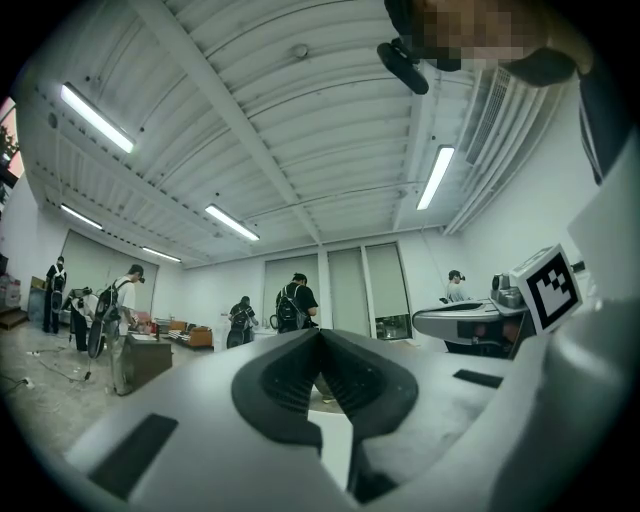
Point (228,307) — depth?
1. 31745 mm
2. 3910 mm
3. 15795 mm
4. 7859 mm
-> 2
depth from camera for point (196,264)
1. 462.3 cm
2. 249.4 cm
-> 1
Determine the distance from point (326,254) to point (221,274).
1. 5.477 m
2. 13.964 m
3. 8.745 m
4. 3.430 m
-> 4
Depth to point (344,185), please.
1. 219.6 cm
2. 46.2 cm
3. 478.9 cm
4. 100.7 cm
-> 1
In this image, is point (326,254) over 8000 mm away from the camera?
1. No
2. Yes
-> 1
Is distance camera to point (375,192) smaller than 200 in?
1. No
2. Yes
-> 2
